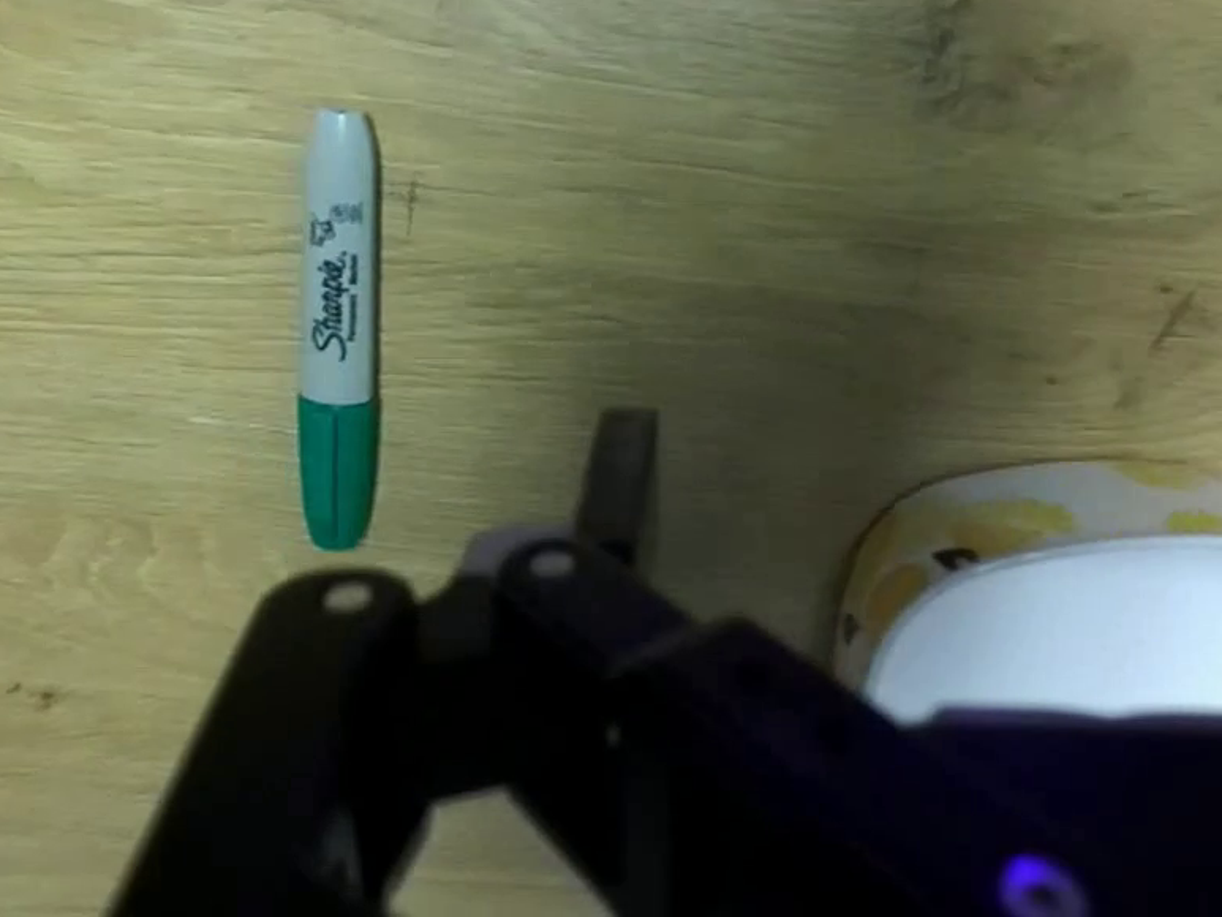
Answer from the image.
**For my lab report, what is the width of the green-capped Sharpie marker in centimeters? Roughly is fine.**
2 cm.

